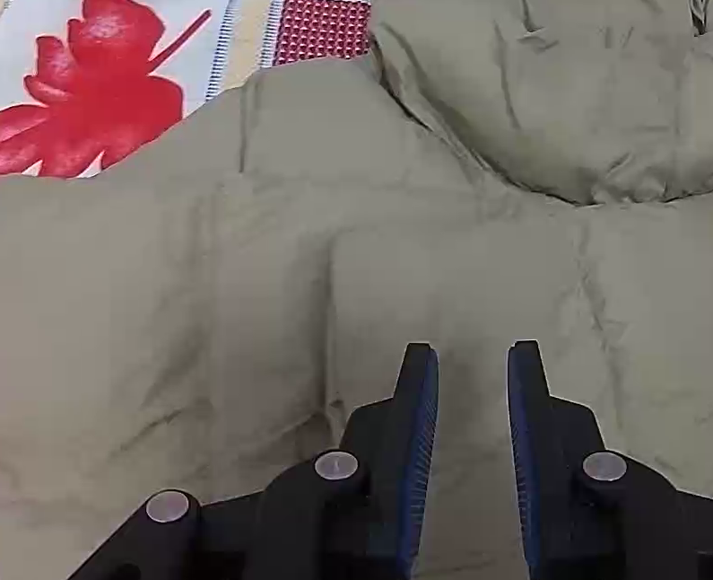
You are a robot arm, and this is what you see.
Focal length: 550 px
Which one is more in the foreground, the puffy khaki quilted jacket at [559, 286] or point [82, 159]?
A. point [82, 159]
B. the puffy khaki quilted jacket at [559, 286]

B

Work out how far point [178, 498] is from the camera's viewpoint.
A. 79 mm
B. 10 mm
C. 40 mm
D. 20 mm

A

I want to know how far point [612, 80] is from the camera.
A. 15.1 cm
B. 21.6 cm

B

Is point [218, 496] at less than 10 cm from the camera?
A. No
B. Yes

A

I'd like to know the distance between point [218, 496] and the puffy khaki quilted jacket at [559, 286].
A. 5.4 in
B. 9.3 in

A

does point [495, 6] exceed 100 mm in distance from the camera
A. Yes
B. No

A

